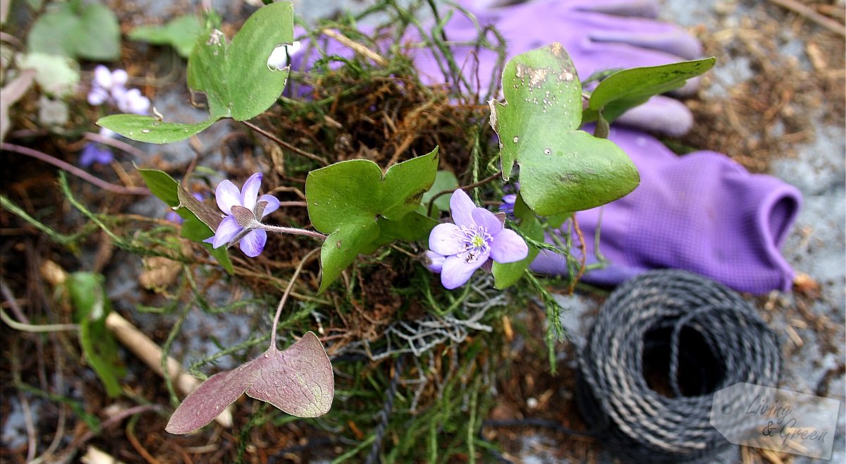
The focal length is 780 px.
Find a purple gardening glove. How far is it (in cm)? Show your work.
Location: (691, 221)
Endpoints: (541, 252), (790, 223)
Span in the image = sqrt((790 - 541)^2 + (252 - 223)^2) = 251 px
Physical span: about 13.3 cm
Depth = focal length * physical span / span in the image = 780 * 13.3 / 251 = 41.3 cm
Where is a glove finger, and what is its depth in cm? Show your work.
Location: (654, 40)
Endpoints: (589, 32), (701, 46)
Span in the image = sqrt((701 - 589)^2 + (46 - 32)^2) = 113 px
Physical span: about 6.6 cm
Depth = focal length * physical span / span in the image = 780 * 6.6 / 113 = 45.6 cm
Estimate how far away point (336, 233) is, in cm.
21.6
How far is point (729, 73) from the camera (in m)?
0.474
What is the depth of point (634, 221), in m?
0.417
